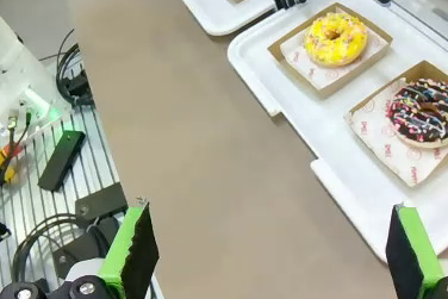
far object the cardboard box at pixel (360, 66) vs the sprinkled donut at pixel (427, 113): The cardboard box.
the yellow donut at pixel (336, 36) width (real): 9.2 cm.
